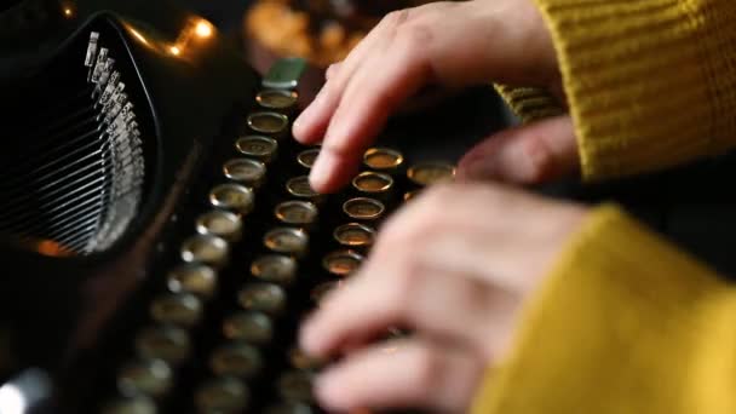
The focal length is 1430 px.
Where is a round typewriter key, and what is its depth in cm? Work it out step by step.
Position in the image: (164, 344)
Edge pixels: (136, 340), (190, 346)
Span in the image = sqrt((190 - 136)^2 + (346 - 340)^2) = 54 px
Actual span: about 1.5 cm
Depth = focal length * actual span / span in the image = 1430 * 1.5 / 54 = 39.7 cm
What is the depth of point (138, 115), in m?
0.480
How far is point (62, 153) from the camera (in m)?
0.489
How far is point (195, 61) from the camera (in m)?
0.496
